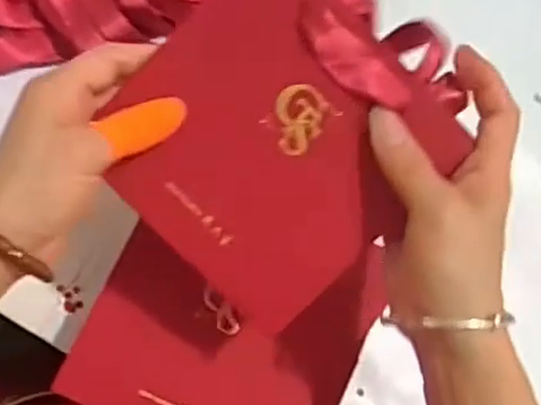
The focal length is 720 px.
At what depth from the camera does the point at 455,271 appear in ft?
1.06

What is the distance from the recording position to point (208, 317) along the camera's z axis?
1.374 feet

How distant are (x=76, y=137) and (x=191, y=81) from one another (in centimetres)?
6.5

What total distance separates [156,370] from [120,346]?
0.99 inches

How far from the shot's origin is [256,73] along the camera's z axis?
343mm

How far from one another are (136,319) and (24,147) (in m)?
0.15

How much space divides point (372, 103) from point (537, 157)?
250 mm

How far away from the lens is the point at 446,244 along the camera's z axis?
1.054 ft

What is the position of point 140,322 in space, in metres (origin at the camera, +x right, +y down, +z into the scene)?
(-0.077, 0.071, 0.416)

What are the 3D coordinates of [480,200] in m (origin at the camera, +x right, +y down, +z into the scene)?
(0.093, -0.001, 0.329)

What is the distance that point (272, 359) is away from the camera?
412 millimetres

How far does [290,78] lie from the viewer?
1.124 feet

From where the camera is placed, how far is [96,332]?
16.18 inches

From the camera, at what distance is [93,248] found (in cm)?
47.1

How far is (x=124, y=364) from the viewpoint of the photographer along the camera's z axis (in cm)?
40.9

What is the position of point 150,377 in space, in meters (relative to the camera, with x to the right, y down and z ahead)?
(-0.070, 0.102, 0.409)

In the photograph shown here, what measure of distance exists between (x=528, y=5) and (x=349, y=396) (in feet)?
1.07
